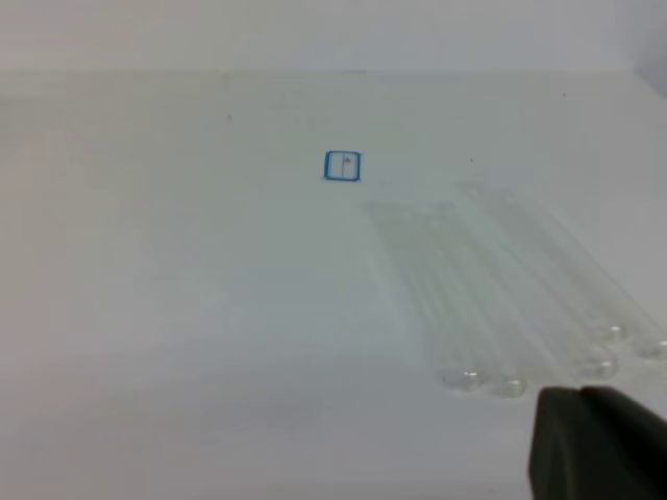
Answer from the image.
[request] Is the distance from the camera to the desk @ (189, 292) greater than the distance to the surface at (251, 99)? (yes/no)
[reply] no
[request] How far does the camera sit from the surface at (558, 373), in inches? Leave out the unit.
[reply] 9.7
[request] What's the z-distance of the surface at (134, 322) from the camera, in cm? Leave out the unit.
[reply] 26.5
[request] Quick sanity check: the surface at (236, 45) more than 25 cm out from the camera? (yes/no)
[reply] yes
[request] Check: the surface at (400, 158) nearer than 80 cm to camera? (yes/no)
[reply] yes
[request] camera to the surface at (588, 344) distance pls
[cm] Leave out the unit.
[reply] 25.4
